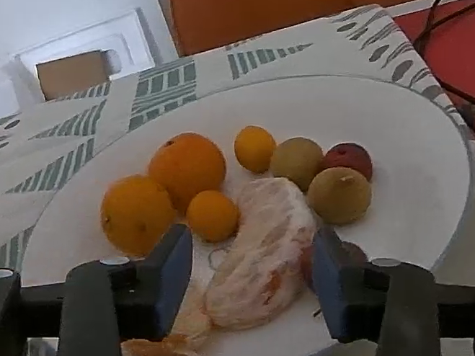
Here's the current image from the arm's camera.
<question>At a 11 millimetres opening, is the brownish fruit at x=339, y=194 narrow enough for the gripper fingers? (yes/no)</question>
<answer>No</answer>
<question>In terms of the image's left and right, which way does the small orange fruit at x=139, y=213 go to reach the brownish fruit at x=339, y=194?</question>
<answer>Right</answer>
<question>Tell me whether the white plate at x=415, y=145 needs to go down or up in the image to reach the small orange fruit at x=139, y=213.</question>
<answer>Down</answer>
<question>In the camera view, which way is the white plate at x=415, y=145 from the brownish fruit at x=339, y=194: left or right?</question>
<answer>Right</answer>
